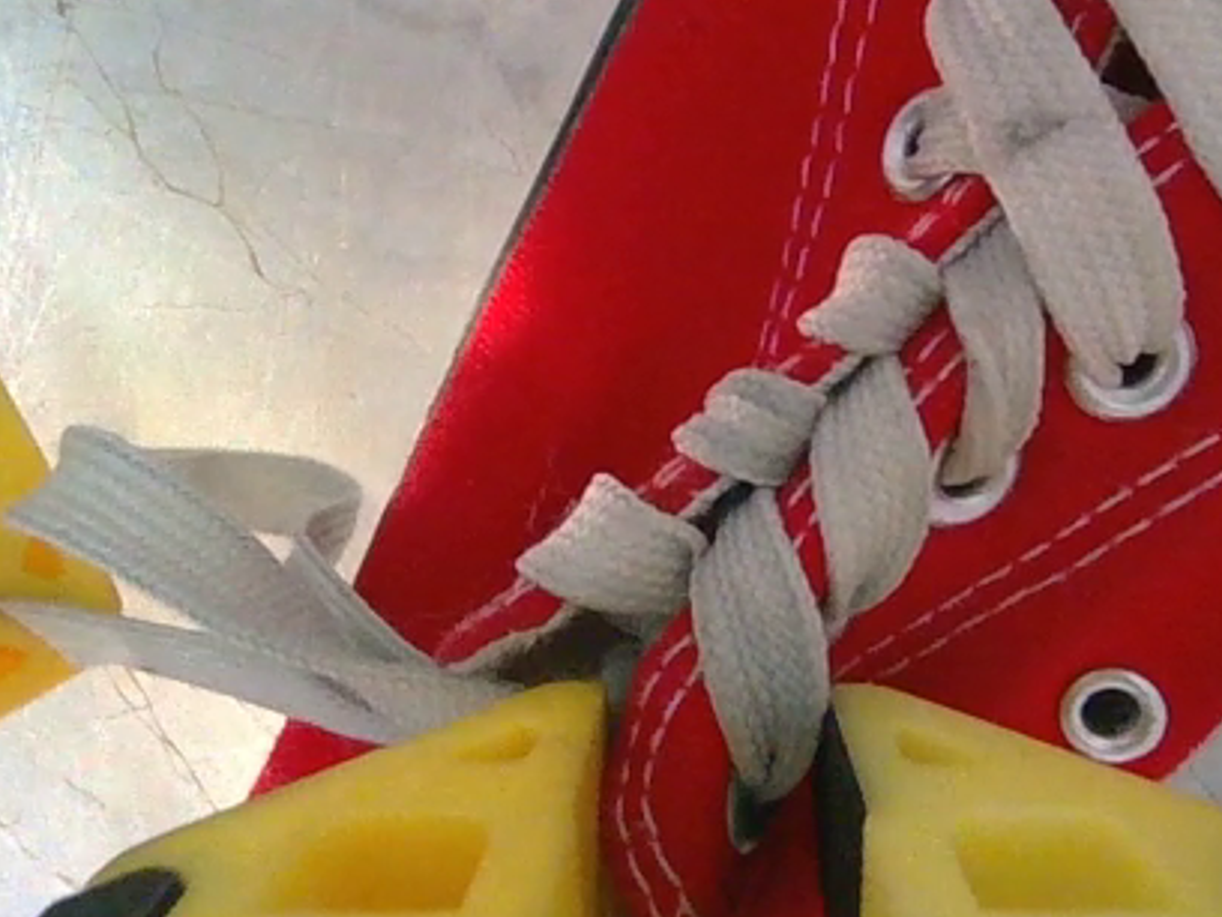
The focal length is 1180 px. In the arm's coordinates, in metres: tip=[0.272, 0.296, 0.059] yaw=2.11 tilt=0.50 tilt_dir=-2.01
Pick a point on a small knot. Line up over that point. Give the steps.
Small knot: pixel (885, 295)
Where the gripper would land: (720, 745)
Offset right in the image ≈ 0.014 m
Offset up in the image ≈ 0.036 m
Image right, in the arm's axes = (cos(yaw), sin(yaw)) = (cos(2.11), sin(2.11)) = (-0.513, 0.858)
Image up, in the arm's axes = (-sin(yaw), cos(yaw)) = (-0.858, -0.513)
Move = offset right × image right + offset up × image up = 0.014 × (-0.513, 0.858) + 0.036 × (-0.858, -0.513) = (-0.038, -0.006) m
New position = tip + move = (0.272, 0.296) + (-0.038, -0.006) = (0.234, 0.290) m
Distance to move = √((-0.038)² + (-0.006)²) = 0.038 m
Already lined up (within 0.02 m)? 0.038 ≥ 0.02, so no
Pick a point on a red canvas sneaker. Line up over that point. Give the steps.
Red canvas sneaker: pixel (944, 364)
Where the gripper would land: (720, 745)
Offset right in the image ≈ 0.018 m
Offset up in the image ≈ 0.031 m
Image right, in the arm's axes = (cos(yaw), sin(yaw)) = (cos(2.11), sin(2.11)) = (-0.513, 0.858)
Image up, in the arm's axes = (-sin(yaw), cos(yaw)) = (-0.858, -0.513)
Move = offset right × image right + offset up × image up = 0.018 × (-0.513, 0.858) + 0.031 × (-0.858, -0.513) = (-0.036, 0.000) m
New position = tip + move = (0.272, 0.296) + (-0.036, 0.000) = (0.236, 0.296) m
Distance to move = √((-0.036)² + 0.000²) = 0.036 m
Already lined up (within 0.02 m)? 0.036 ≥ 0.02, so no
